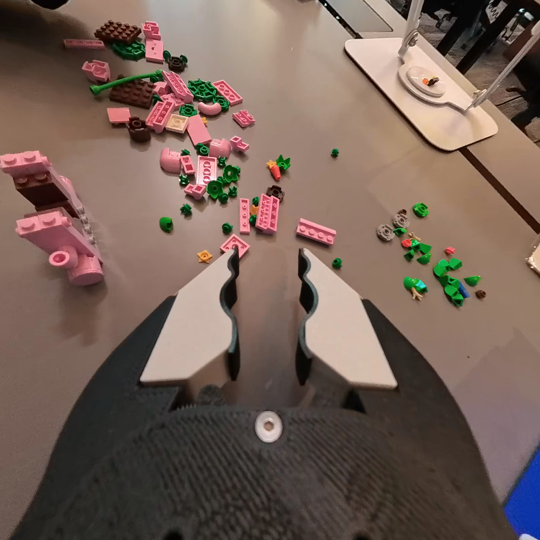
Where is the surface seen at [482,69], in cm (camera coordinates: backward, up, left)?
(-228.5, 201.8, -214.0)

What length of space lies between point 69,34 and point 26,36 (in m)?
0.034

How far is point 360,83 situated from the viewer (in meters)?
0.305

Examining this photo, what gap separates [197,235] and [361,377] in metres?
0.145

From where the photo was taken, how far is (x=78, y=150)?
174mm

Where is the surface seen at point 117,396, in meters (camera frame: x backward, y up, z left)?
(-0.059, -0.033, 0.040)

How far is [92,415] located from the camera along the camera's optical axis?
5.5 cm

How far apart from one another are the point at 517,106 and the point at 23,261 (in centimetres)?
352.9

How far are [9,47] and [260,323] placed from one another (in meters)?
0.318

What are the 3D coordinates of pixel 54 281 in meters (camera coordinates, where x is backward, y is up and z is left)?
(-0.137, -0.007, 0.131)

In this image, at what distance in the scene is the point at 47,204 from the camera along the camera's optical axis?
5.07 inches

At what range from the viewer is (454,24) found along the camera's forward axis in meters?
1.318

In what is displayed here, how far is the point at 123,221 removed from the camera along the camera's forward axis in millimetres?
161

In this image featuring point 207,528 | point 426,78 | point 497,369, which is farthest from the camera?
point 426,78

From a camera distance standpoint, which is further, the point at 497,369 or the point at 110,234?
the point at 497,369

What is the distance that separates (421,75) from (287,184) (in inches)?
12.11

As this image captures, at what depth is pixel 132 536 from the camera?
0.120 ft

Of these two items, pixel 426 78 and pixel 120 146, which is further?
pixel 426 78

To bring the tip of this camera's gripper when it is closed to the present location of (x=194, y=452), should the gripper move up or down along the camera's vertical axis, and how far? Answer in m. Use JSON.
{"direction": "down", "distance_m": 0.051}

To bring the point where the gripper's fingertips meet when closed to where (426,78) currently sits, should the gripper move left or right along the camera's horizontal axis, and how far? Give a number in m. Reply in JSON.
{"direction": "right", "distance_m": 0.225}

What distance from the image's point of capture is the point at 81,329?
132 millimetres

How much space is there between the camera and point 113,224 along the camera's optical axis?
0.159 m

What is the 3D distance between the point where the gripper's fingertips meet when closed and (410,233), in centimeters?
15.5

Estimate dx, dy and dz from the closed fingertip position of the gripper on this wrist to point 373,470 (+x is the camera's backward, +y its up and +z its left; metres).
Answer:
(0.109, -0.053, -0.020)

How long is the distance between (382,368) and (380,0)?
0.683 metres

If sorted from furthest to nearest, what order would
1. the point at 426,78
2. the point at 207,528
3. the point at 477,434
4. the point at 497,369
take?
1. the point at 426,78
2. the point at 497,369
3. the point at 477,434
4. the point at 207,528
